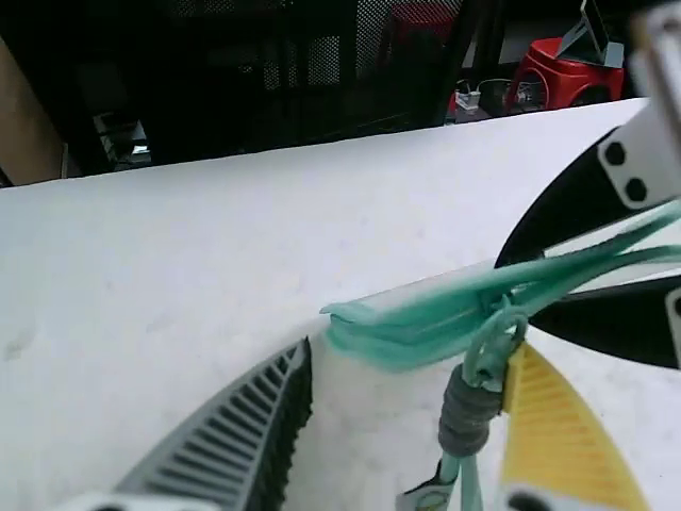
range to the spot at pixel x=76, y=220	0.416 metres
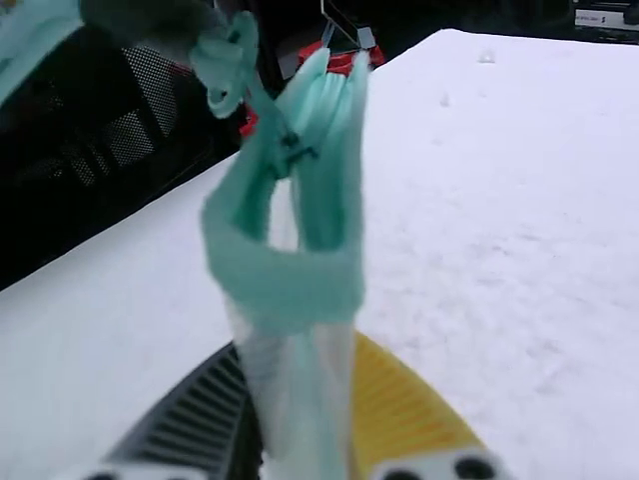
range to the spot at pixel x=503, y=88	0.527 metres
